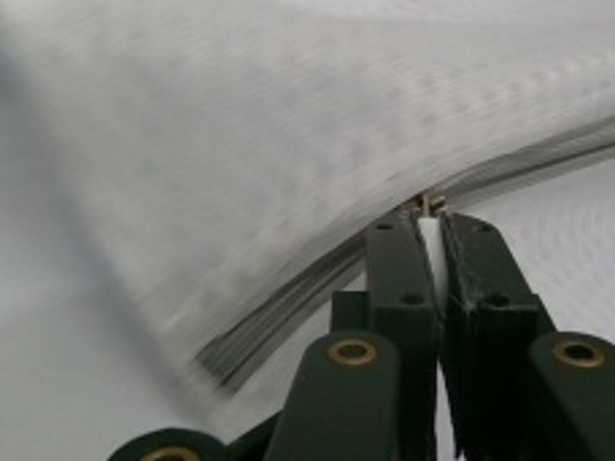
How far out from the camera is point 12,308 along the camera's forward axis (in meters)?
0.120

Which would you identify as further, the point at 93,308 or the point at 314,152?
the point at 314,152

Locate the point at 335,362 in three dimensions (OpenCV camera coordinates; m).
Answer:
(0.004, 0.016, 0.071)

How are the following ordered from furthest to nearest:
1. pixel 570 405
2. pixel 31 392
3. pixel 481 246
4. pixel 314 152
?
pixel 314 152
pixel 31 392
pixel 481 246
pixel 570 405

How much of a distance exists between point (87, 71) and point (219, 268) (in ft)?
0.179

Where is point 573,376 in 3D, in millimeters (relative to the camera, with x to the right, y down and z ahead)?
(31, 17, 64)

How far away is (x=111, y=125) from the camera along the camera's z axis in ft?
0.446

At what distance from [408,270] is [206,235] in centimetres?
5.5

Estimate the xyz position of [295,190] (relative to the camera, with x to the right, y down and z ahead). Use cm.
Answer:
(-0.2, -0.9, 13.5)

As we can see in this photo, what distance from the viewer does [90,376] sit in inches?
4.27

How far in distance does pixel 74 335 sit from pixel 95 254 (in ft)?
0.053

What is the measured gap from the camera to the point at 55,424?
11.0cm

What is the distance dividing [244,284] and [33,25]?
0.073 metres

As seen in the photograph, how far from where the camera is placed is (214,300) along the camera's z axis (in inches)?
4.73

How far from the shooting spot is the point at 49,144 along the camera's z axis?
4.99 inches

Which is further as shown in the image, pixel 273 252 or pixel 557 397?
pixel 273 252

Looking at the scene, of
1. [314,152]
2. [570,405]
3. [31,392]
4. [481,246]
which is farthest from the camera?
[314,152]

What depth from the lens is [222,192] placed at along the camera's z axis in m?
0.136

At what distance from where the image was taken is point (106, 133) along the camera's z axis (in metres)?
0.135

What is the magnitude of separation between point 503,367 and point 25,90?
4.38 inches

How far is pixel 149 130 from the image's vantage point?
0.140 metres

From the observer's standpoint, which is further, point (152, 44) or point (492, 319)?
point (152, 44)

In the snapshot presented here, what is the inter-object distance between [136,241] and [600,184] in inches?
6.36
